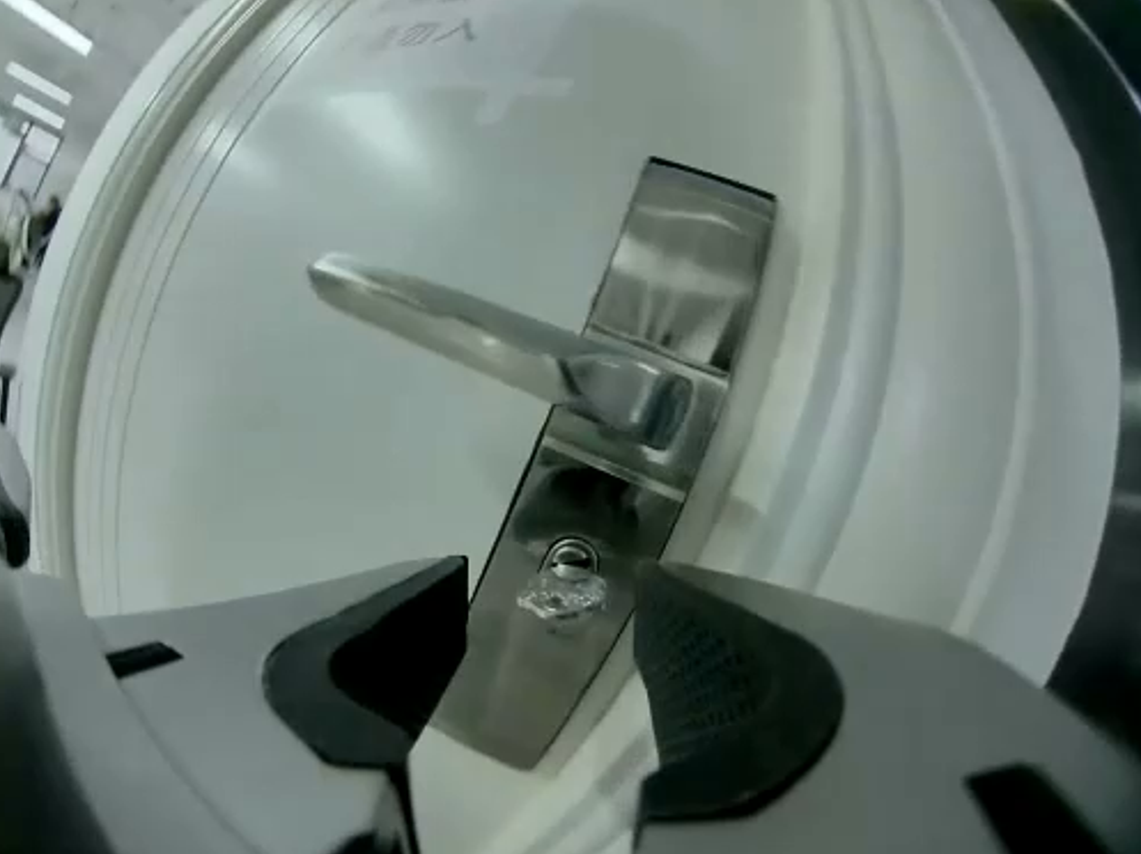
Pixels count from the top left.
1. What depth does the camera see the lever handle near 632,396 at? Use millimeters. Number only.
90
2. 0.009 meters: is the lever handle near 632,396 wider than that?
Yes
